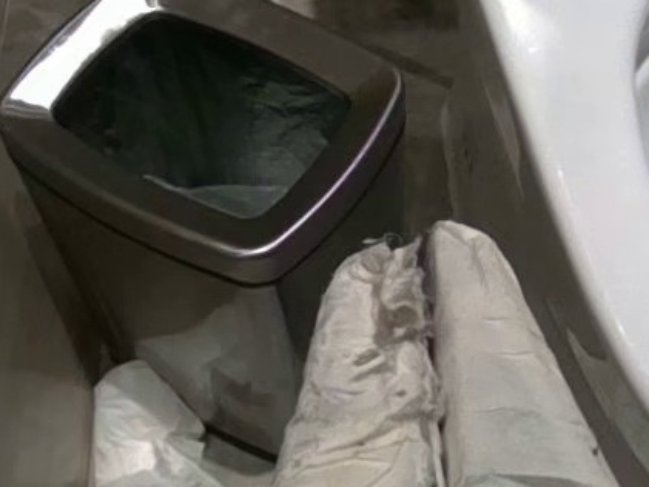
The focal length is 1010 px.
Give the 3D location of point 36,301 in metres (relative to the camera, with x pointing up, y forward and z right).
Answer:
(-0.042, 0.705, -0.205)

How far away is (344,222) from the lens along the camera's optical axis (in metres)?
0.583

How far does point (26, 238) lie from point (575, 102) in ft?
1.365

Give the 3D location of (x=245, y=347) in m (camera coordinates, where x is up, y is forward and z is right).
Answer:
(-0.068, 0.643, -0.051)

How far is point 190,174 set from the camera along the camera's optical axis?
0.751 m

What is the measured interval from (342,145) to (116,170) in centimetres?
13.7

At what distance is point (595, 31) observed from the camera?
463 mm

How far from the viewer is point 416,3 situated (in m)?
1.057

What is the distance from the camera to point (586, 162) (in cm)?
43.0

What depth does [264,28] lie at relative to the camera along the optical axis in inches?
26.29

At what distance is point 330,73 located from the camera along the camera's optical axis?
64.8cm

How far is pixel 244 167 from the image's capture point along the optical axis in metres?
0.746

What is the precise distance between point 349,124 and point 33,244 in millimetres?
253

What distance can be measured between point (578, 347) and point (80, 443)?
18.92 inches

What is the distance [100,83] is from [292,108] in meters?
0.128

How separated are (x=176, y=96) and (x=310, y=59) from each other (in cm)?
11.5

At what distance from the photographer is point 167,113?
722mm

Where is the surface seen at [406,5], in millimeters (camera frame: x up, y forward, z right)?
(246, 1058, 85)
